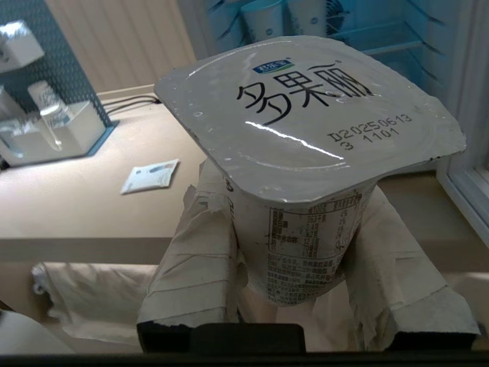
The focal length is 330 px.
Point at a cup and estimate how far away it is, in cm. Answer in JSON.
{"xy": [305, 17], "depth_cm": 57.5}
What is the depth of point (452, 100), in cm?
44.3
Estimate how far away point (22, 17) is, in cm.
86.5
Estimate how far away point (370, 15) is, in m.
0.618
